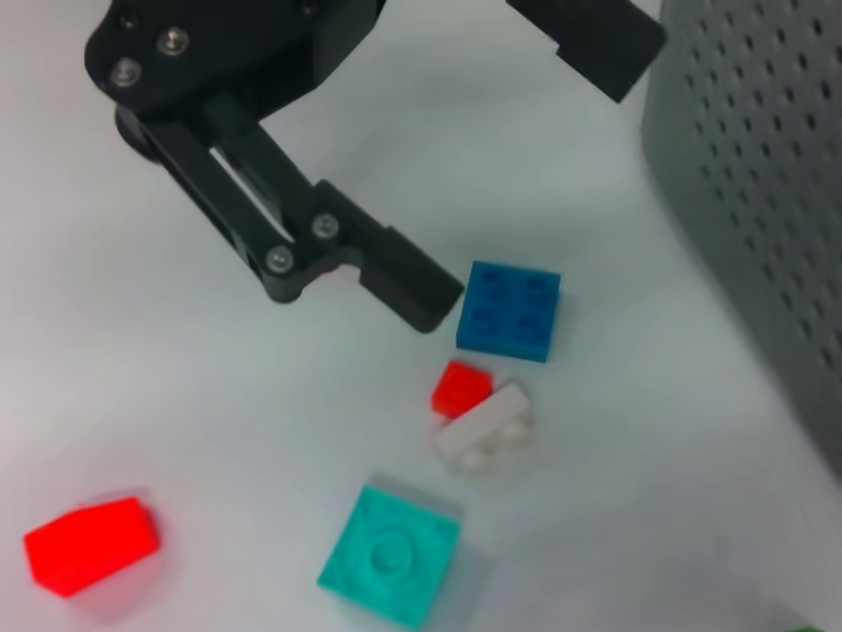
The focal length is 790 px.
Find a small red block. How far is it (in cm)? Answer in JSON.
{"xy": [461, 387], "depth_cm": 25.4}
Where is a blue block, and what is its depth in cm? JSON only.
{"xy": [512, 310], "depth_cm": 26.9}
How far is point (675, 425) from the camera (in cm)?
25.5
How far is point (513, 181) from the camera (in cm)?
31.1
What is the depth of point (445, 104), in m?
0.335
